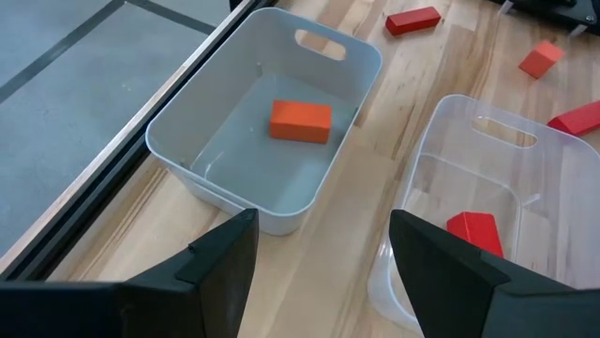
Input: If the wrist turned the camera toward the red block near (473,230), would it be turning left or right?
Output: right
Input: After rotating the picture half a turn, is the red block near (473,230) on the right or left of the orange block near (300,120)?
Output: left
